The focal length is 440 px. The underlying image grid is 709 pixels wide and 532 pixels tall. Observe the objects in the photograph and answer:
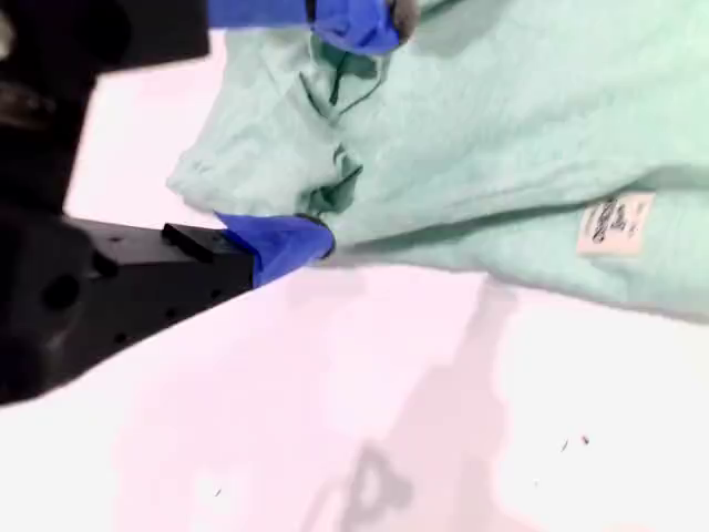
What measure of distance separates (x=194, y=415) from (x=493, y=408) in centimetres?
17.0

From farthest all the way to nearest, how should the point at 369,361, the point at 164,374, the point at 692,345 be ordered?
the point at 164,374 → the point at 369,361 → the point at 692,345

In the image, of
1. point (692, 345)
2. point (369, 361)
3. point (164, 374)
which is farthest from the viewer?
point (164, 374)

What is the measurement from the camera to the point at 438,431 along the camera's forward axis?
0.160 m

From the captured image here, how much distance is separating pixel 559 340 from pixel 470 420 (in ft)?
0.138

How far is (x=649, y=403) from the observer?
4.86 inches

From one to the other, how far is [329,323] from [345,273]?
23 millimetres

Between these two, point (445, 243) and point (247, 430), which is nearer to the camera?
point (445, 243)

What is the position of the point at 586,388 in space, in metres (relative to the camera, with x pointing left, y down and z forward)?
(-0.070, 0.036, 0.133)

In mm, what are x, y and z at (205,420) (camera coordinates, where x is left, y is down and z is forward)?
(83, 81, 237)

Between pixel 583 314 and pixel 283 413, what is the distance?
0.450ft

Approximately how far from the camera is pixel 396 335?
0.568ft

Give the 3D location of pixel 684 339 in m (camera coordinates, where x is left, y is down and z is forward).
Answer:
(-0.090, 0.019, 0.120)

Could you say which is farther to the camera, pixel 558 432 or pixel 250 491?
pixel 250 491

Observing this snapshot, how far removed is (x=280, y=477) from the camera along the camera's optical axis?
0.204 meters

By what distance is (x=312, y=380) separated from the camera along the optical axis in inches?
7.72

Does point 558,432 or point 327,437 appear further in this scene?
point 327,437

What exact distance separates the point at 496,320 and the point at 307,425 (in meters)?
0.099

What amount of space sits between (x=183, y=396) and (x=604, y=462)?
21.1 cm

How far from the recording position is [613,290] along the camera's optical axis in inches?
4.95

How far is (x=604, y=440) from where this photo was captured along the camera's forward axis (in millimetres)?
129

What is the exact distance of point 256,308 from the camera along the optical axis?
8.68 inches

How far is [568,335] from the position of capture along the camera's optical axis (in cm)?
13.7
